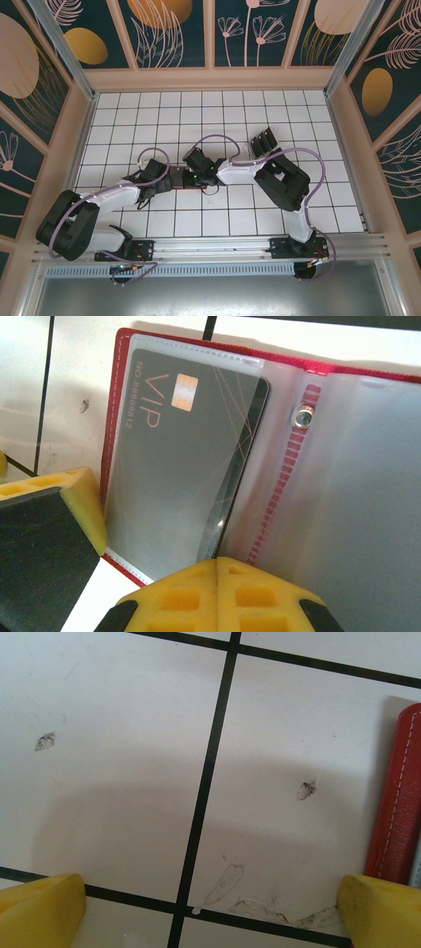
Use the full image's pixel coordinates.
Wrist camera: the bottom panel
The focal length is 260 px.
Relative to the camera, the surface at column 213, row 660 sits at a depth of 10 centimeters.
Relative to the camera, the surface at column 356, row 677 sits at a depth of 10 centimeters.
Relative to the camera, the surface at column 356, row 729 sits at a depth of 10 centimeters.
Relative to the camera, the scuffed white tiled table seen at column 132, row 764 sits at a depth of 10 centimeters.
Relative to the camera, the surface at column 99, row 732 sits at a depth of 10 centimeters.
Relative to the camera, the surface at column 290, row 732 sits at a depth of 10 centimeters.
